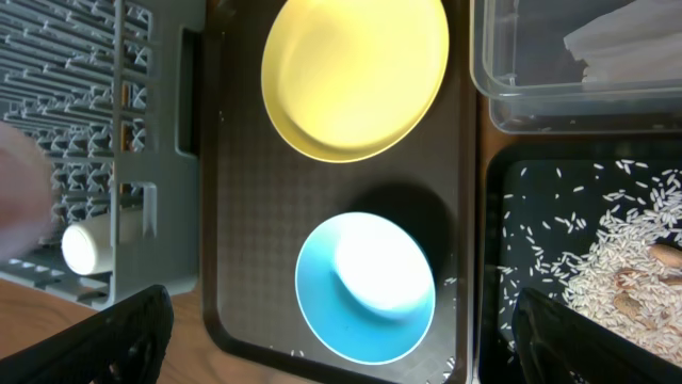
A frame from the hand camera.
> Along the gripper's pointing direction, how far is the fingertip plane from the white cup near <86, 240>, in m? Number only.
0.232
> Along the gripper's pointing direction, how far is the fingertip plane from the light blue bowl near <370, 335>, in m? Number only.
0.150
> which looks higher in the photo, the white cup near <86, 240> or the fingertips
the white cup near <86, 240>
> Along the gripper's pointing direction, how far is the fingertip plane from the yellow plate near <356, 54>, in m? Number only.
0.278
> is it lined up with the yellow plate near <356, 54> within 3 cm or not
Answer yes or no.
no
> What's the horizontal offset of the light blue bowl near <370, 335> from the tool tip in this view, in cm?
2.8 to the right
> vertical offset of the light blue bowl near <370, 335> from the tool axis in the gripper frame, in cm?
17.0 down
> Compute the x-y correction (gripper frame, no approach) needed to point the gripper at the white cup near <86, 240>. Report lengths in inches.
10.5 to the left, 5.0 down
